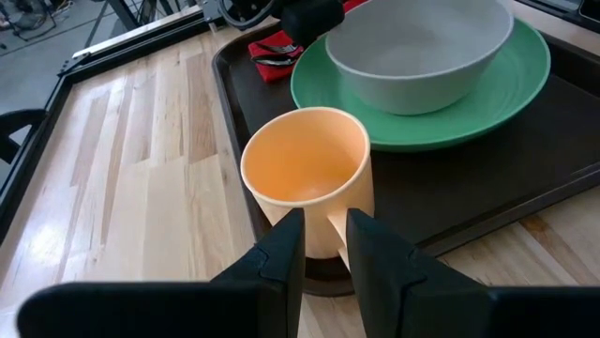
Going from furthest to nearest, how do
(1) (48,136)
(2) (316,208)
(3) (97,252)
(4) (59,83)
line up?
(4) (59,83), (1) (48,136), (3) (97,252), (2) (316,208)

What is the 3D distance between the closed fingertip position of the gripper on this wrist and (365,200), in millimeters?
96

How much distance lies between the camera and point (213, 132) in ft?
1.299

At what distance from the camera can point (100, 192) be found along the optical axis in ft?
1.230

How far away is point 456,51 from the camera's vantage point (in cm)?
34.4

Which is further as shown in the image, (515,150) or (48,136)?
(48,136)

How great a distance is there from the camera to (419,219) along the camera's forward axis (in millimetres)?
249

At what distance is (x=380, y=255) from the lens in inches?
3.03

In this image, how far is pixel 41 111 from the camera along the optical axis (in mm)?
513

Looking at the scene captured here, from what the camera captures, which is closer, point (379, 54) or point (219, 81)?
point (379, 54)

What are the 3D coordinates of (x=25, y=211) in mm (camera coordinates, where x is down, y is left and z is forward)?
(51, 357, 388)

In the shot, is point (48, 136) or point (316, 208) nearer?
point (316, 208)

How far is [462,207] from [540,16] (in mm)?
320

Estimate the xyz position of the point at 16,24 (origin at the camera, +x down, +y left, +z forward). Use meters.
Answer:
(-2.173, 4.230, 4.470)

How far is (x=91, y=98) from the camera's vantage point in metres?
0.559

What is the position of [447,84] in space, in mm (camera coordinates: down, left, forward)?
(-77, -130, 269)

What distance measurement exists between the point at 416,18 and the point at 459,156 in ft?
0.611

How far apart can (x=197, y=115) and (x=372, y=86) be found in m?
0.262

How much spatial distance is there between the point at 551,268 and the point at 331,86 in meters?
0.274

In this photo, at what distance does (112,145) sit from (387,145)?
15.25 inches

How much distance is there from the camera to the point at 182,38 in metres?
0.622

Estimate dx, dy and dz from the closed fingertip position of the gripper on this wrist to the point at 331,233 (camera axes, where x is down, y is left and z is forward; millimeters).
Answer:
(21, -9, 89)

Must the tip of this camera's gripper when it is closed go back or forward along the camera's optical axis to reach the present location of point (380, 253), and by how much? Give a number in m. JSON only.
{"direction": "back", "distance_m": 0.032}

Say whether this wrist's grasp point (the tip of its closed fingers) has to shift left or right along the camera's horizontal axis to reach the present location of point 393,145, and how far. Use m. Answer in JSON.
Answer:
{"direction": "right", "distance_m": 0.069}

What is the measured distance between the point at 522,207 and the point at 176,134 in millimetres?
393

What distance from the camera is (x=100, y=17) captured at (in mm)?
3576

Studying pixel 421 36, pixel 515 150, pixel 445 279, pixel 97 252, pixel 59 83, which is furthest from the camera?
pixel 59 83
